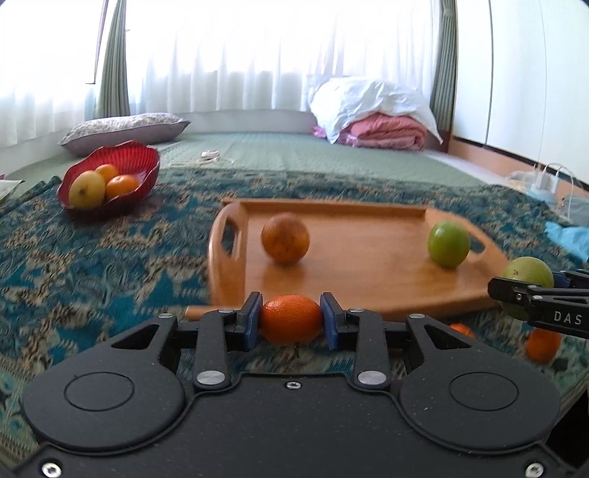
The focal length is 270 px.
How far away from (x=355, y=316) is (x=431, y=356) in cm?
3.9

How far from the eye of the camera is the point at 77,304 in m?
0.192

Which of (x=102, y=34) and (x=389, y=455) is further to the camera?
(x=102, y=34)

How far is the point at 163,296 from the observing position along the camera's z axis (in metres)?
0.231

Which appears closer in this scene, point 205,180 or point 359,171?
point 205,180

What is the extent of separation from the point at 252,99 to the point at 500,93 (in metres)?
1.475

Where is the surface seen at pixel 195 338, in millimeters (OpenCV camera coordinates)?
(-36, 39, 91)

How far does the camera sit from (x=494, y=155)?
1183 millimetres

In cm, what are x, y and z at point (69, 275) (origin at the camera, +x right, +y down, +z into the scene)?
(-26.2, 5.1, 24.0)

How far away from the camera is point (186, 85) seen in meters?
1.453

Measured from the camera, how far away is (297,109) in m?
1.604

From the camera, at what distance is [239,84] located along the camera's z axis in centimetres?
150.4

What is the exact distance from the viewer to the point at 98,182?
0.365 meters

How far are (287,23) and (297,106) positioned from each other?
1.872ft

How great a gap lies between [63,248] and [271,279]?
304 millimetres

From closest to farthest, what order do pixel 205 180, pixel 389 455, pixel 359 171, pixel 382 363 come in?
1. pixel 389 455
2. pixel 382 363
3. pixel 205 180
4. pixel 359 171

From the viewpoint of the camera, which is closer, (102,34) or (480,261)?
(480,261)

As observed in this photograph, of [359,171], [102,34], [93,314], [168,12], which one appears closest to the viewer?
[93,314]

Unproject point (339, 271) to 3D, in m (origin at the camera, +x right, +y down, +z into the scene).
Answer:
(0.050, 0.042, 0.289)

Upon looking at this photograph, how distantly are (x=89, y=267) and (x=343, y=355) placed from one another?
294 millimetres

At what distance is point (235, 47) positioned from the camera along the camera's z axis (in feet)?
4.550

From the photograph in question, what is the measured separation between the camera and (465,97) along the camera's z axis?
1.345 m

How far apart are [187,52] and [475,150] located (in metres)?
1.867
